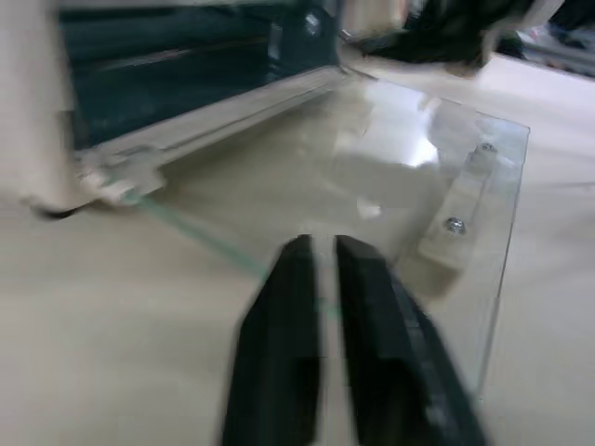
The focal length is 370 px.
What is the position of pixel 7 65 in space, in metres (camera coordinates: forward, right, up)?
(0.119, -0.095, 0.052)

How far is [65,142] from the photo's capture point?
0.142 meters

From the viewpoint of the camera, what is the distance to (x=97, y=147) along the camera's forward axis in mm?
161

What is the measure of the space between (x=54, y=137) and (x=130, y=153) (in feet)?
0.101

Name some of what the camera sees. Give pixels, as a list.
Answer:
- door (408, 176)

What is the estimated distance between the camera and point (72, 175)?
0.491 feet

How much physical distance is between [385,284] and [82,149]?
0.143 meters

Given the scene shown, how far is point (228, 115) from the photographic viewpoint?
0.209 meters

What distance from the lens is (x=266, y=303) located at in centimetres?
6.9

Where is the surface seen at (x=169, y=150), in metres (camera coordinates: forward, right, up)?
(0.171, -0.060, 0.034)

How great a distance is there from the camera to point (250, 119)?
22.1 centimetres

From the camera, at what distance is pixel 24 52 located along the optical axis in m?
0.119

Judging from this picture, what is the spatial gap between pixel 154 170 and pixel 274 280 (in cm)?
11.1

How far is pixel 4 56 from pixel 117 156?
5.2 centimetres

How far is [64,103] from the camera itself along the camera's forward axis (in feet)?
0.445
